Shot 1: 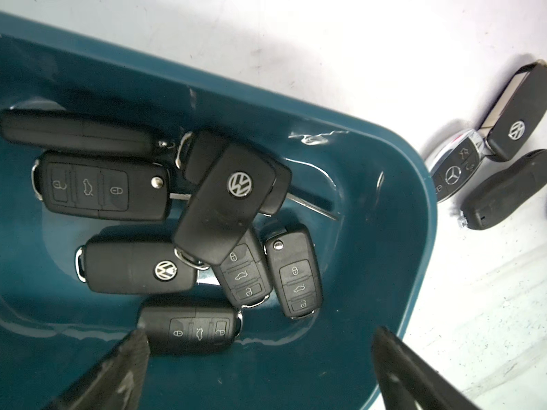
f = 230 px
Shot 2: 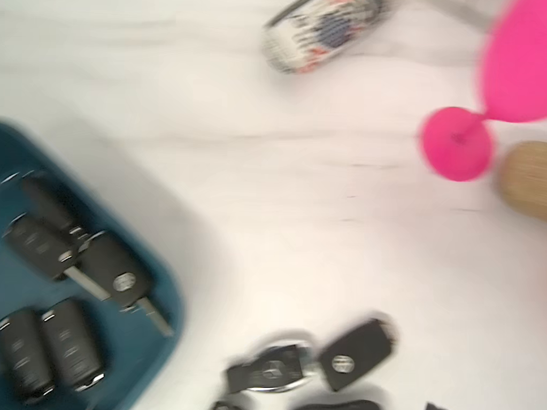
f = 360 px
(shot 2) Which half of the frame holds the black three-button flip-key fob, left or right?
Right.
